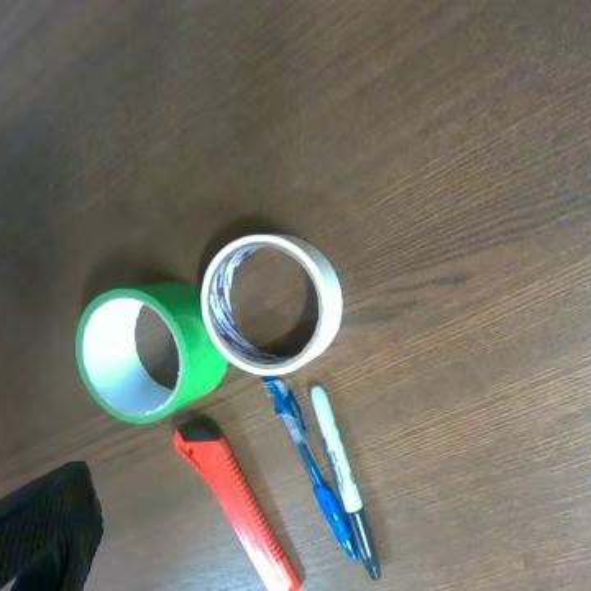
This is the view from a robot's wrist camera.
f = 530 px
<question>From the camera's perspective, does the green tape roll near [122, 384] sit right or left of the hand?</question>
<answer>left</answer>
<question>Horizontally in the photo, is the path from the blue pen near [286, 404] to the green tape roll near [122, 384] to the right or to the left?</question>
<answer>left</answer>
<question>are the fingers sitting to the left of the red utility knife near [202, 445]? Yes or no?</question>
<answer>no</answer>
